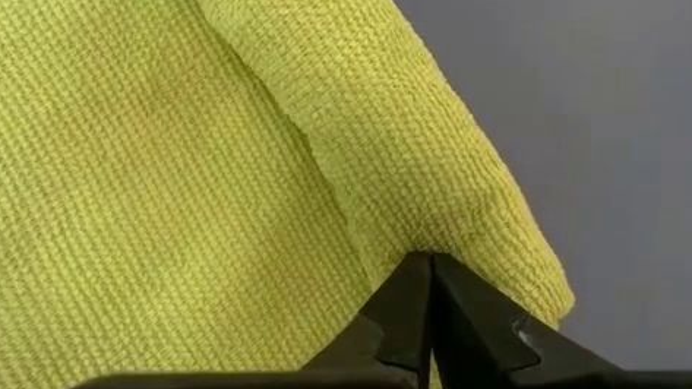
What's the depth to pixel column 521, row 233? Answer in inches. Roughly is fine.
4in.
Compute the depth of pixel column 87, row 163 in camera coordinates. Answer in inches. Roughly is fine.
5in.
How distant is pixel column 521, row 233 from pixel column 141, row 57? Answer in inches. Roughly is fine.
4in.
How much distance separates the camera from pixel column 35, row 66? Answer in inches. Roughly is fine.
5in.
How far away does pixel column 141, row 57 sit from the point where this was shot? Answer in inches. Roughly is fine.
5in.
